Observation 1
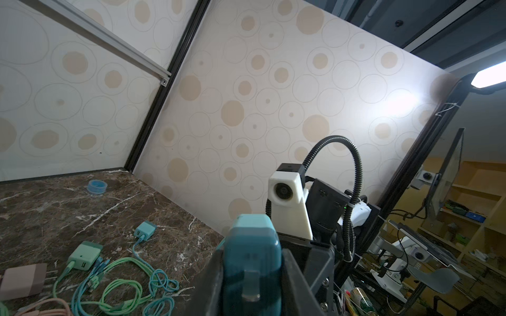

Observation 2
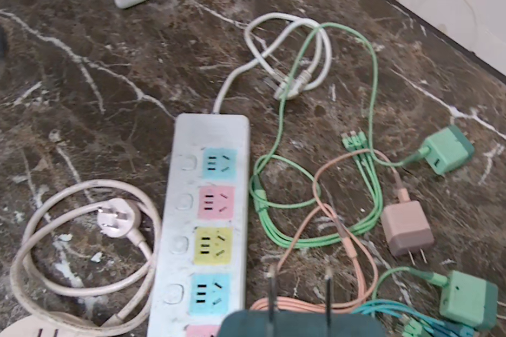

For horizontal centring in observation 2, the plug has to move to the left.
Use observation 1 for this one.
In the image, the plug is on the left.
